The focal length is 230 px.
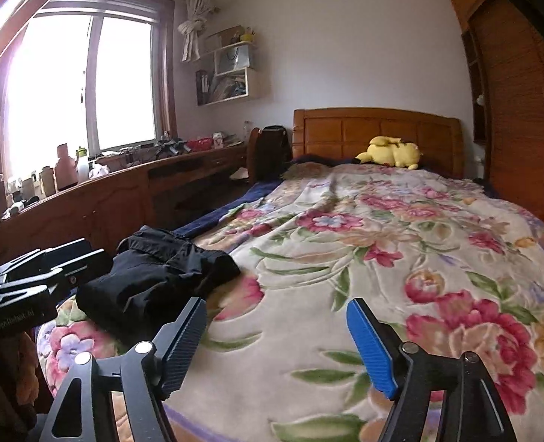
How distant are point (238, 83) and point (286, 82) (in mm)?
394

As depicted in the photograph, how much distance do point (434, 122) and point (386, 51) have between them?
688 mm

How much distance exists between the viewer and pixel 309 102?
1.744 metres

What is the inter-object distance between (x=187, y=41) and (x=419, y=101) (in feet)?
6.563

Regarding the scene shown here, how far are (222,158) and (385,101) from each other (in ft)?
4.260

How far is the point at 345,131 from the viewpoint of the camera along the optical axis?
1.602 meters

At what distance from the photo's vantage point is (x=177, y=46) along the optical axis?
63.84 inches

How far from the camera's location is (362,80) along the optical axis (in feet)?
5.030

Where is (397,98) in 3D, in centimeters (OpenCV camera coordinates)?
(93.5, -94.1, 146.3)

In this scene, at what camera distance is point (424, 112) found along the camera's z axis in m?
1.401

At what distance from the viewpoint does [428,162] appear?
138.0 centimetres

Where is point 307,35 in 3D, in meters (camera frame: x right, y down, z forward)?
(0.295, -1.590, 1.571)

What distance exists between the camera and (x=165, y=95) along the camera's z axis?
5.366ft

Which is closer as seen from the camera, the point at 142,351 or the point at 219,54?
the point at 142,351

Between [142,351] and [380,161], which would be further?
[380,161]

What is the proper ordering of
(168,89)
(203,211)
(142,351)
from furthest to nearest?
(168,89)
(203,211)
(142,351)

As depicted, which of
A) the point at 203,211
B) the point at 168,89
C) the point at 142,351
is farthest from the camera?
the point at 168,89

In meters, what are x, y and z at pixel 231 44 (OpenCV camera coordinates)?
(-0.372, -1.639, 1.744)

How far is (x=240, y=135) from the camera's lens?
202.5cm

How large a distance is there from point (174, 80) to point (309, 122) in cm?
119.5

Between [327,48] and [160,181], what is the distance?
163.0cm

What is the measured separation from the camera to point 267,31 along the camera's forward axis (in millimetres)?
1678
